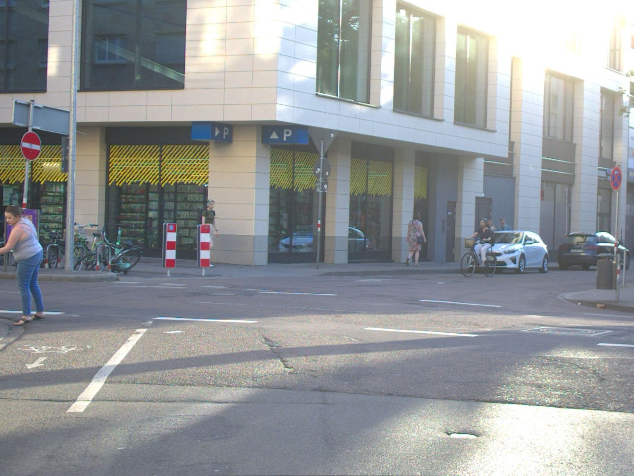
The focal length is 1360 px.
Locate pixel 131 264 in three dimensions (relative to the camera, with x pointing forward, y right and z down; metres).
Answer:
(31.01, -4.23, 0.60)

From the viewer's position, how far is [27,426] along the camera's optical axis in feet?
32.5

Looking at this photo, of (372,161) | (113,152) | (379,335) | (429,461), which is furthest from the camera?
(372,161)

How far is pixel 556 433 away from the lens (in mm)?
9990

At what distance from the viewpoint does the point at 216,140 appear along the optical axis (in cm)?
3629

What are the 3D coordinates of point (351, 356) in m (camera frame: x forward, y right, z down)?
(14.26, 0.36, 1.23)

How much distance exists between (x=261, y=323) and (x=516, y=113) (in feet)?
109

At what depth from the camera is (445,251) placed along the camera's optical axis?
48148 mm

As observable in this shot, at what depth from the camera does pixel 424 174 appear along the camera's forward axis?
151 feet

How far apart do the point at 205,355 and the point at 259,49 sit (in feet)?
72.4

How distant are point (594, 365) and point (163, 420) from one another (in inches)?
226

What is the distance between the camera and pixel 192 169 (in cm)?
3845

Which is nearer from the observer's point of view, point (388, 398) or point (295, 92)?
point (388, 398)

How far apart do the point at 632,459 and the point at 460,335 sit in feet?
26.3

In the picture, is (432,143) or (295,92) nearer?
(295,92)

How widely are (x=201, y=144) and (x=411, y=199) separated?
9727 mm

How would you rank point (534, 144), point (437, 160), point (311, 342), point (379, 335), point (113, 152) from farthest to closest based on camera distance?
1. point (534, 144)
2. point (437, 160)
3. point (113, 152)
4. point (379, 335)
5. point (311, 342)

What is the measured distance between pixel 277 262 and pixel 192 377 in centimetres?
2516

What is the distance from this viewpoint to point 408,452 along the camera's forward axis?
29.4 feet

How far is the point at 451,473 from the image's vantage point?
8.25 meters

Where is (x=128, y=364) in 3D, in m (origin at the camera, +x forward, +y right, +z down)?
(13.46, -1.86, 1.24)

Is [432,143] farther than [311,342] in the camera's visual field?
Yes

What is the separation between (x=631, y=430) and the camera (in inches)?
411
